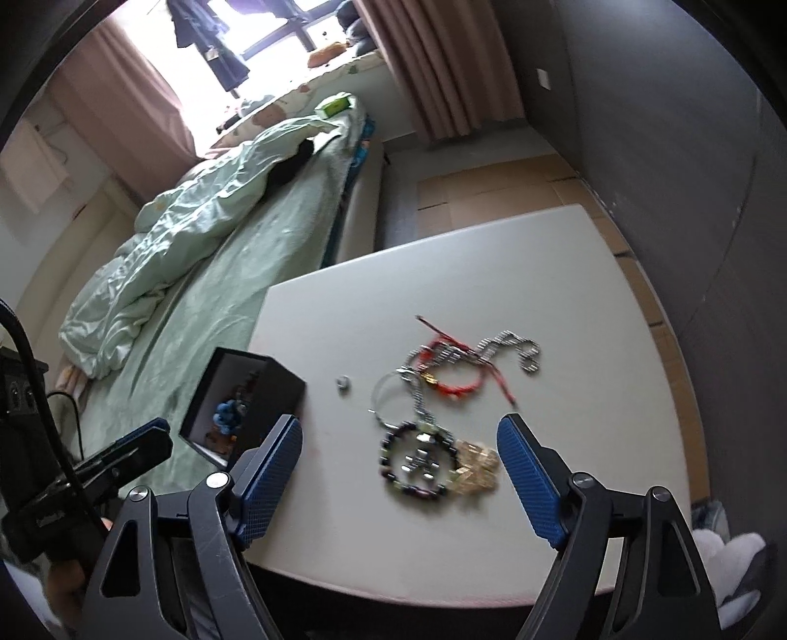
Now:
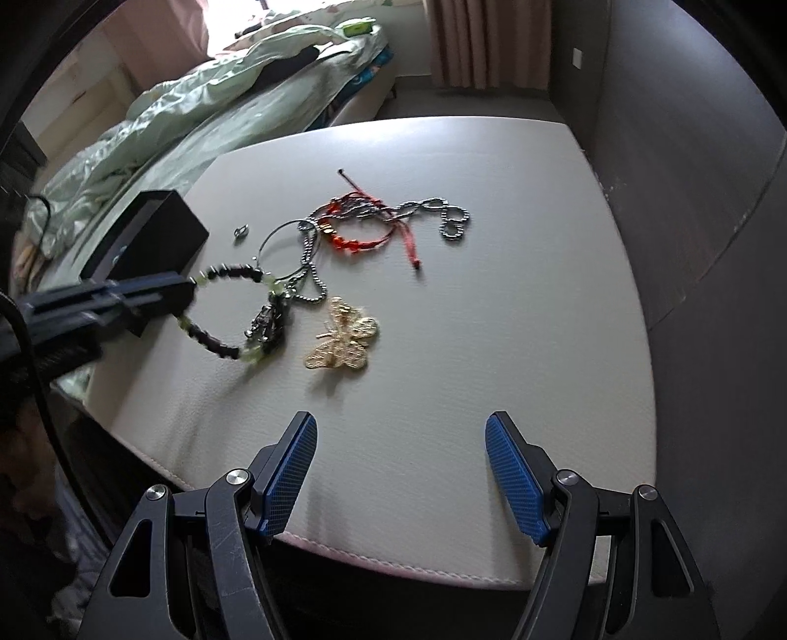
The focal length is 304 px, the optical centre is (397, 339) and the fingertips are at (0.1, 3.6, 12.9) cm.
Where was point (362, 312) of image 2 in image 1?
[482, 447]
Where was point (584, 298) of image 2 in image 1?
[630, 395]
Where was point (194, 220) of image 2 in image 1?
[291, 376]
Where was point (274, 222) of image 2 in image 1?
[374, 373]
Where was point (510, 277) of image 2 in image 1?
[578, 395]
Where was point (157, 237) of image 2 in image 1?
[266, 402]
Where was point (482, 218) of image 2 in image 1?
[545, 344]
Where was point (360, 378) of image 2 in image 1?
[495, 493]
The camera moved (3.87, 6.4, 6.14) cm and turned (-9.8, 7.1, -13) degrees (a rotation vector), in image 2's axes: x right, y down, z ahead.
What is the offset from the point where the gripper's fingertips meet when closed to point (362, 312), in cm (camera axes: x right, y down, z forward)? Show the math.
In image 1: (482, 447)
Lens distortion: too large to triangulate
Depth ≈ 15.7 cm
Right of the camera = (x − centre x) × depth ÷ focal length = (362 − 397) × 15.7 ÷ 304 = -1.8 cm
Down from the camera = (y − centre y) × depth ÷ focal length = (312 − 339) × 15.7 ÷ 304 = -1.4 cm
Offset = (right, down, depth) − fingertips = (-1.8, -1.4, 15.7) − (0.1, 3.6, 12.9) = (-1.9, -5.0, 2.8) cm
If I closed now, would that point be between the fingertips? no
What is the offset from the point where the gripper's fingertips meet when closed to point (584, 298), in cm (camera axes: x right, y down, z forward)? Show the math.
In image 1: (630, 395)
Lens distortion: too large to triangulate
Depth ≈ 13.4 cm
Right of the camera ≈ 9.6 cm
Down from the camera ≈ -2.1 cm
Offset = (right, down, depth) − fingertips = (9.6, -2.1, 13.4) − (0.1, 3.6, 12.9) = (9.5, -5.7, 0.5) cm
If I closed now, would that point be between the fingertips? no
